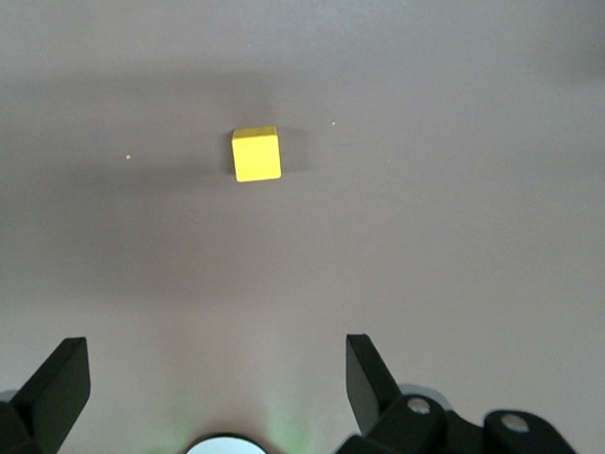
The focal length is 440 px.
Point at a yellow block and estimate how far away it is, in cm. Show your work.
Location: (255, 146)
Endpoints: (253, 127), (259, 180)
Size in pixels = √((259 − 253)² + (180 − 127)²) = 53 px
Real size ≈ 6.0 cm
Depth = focal length × real size ÷ size in pixels = 440 × 6.0 ÷ 53 = 49.8 cm
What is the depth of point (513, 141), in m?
0.51
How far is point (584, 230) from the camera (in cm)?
54.3
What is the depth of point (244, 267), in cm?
57.4
